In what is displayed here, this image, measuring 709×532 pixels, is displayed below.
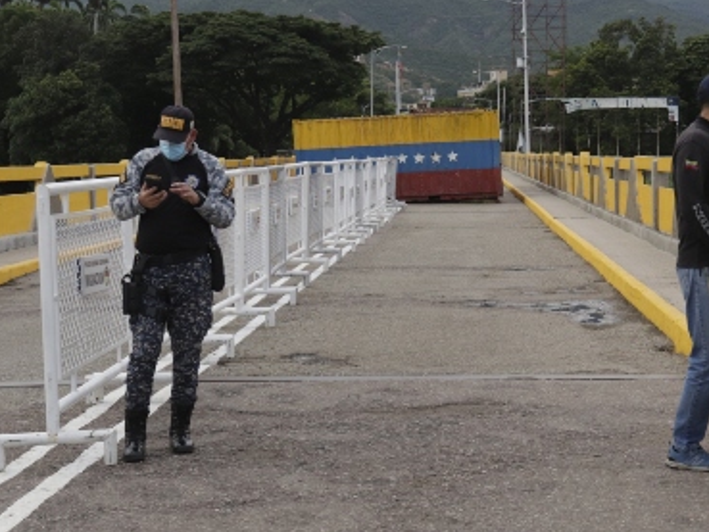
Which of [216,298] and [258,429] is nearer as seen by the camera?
[258,429]

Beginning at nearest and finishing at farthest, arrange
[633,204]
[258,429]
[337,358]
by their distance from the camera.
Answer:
[258,429], [337,358], [633,204]

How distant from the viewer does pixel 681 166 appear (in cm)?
621

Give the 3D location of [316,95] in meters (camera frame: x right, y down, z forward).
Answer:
(-2.09, -9.39, 76.15)

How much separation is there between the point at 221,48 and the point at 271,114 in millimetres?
8730

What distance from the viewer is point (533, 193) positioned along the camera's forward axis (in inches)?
1699

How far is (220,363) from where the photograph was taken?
10094 millimetres

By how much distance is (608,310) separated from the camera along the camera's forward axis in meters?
13.1

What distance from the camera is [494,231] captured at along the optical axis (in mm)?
25845

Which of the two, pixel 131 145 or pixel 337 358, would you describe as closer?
pixel 337 358

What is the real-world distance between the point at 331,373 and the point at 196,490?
3276 millimetres

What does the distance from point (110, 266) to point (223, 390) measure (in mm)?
1314

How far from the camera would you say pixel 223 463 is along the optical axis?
22.7 feet

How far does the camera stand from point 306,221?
17132mm

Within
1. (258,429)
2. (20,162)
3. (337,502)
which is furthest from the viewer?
(20,162)

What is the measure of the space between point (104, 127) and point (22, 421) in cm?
6433

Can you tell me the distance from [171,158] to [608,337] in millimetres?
5239

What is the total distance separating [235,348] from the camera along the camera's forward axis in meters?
10.7

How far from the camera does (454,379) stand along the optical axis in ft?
30.3

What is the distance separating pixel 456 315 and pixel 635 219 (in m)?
10.3

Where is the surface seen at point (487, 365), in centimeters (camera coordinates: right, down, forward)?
(94, 71, 979)

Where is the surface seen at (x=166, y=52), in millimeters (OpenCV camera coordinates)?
(-9705, -11059, 72596)

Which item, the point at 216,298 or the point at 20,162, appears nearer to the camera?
the point at 216,298
